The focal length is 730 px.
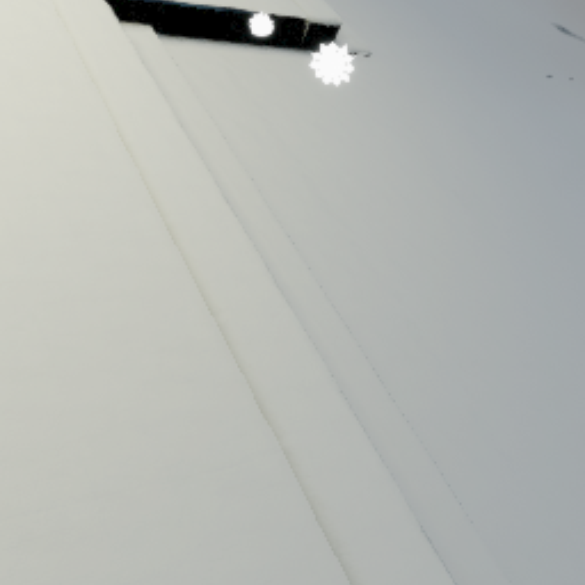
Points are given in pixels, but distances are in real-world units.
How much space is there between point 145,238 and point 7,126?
96 cm

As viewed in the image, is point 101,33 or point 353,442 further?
point 101,33

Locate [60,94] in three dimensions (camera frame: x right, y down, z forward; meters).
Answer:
(-1.20, -1.03, 3.95)

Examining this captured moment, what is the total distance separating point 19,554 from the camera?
2.14 m

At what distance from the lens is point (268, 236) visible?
12.8 ft

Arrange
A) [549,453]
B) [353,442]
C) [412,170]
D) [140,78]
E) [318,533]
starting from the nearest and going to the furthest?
[318,533]
[353,442]
[549,453]
[140,78]
[412,170]

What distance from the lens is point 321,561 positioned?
2.39 metres

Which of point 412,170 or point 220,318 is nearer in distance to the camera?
point 220,318

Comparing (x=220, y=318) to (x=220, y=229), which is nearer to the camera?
(x=220, y=318)

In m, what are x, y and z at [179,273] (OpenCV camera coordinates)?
(-0.48, -0.08, 3.21)

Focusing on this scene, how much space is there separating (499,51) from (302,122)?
359 cm

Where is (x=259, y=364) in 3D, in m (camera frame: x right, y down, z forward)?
(-0.12, 0.29, 2.89)

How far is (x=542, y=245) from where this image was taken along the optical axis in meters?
4.89

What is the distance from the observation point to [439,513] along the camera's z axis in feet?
9.46

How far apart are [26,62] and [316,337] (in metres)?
2.23

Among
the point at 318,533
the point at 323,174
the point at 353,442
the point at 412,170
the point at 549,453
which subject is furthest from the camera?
the point at 412,170

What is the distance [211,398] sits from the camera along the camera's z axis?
276 centimetres

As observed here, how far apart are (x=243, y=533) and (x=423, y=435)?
1.19 m

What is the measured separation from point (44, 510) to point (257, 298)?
4.18 feet

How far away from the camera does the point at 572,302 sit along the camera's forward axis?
4.48 meters

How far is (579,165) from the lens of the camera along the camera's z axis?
6.10 metres

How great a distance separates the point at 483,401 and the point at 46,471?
211 centimetres

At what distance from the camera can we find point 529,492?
10.6ft
